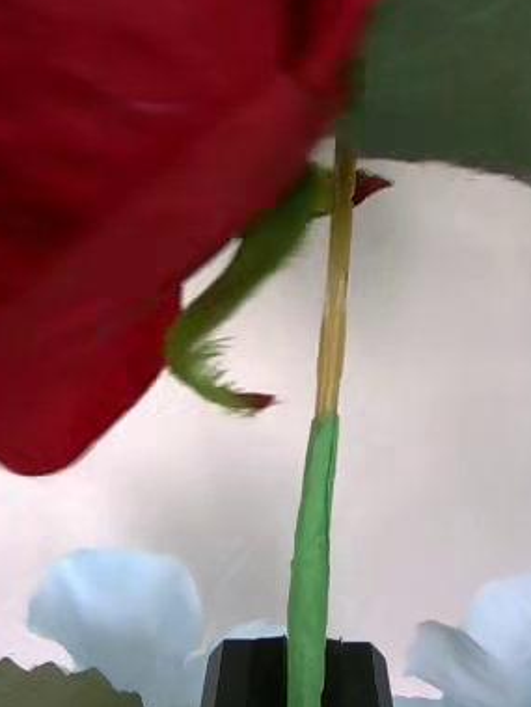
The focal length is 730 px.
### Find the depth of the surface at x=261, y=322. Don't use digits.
Two hundred four millimetres

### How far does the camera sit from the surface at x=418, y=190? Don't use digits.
One hundred ninety-five millimetres

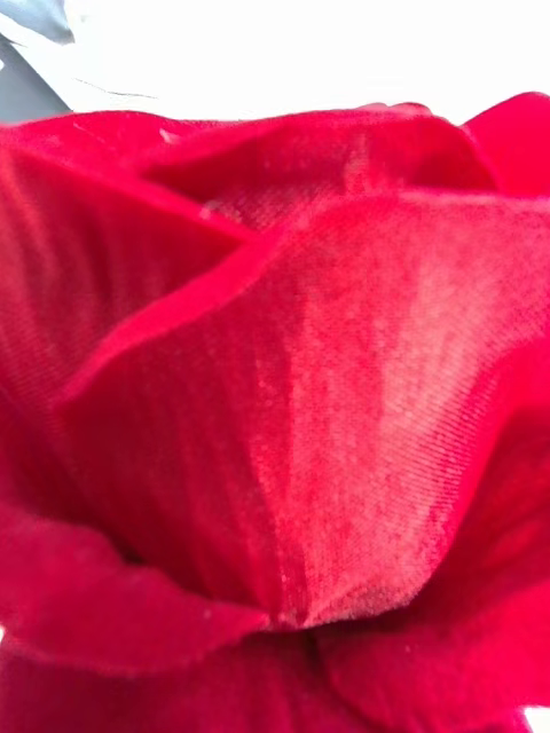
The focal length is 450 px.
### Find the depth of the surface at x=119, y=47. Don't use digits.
One thousand seven hundred forty-six millimetres

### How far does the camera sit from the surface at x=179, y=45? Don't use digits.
One thousand seven hundred seventy millimetres

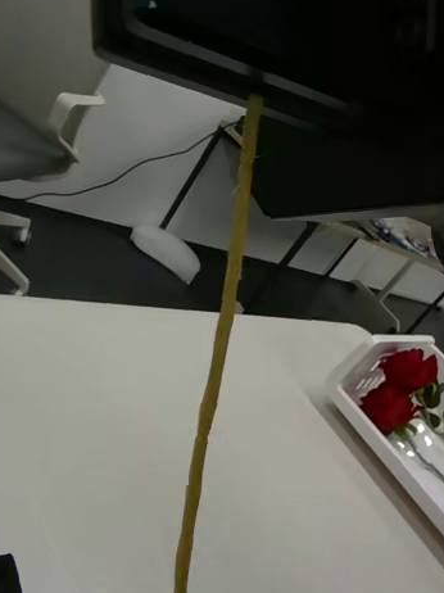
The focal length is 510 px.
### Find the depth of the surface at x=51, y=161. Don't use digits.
One thousand five hundred forty-five millimetres

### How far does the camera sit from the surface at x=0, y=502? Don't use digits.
Three hundred fifty-four millimetres

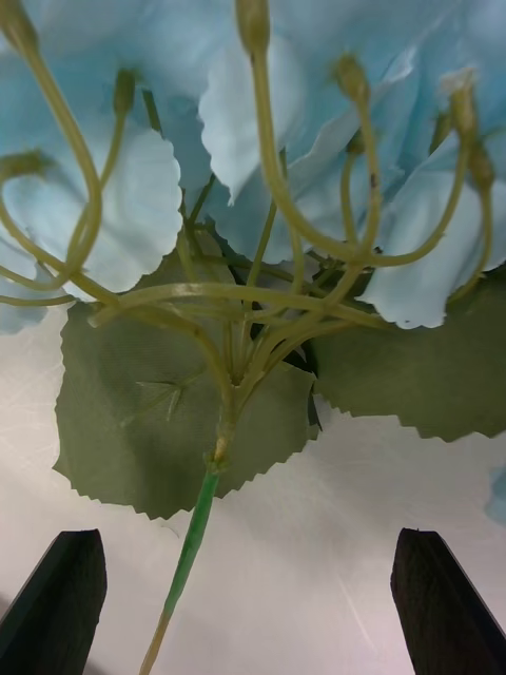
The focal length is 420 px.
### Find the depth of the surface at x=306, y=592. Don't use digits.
One hundred forty-nine millimetres

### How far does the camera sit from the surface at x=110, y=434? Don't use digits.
One hundred thirty-six millimetres

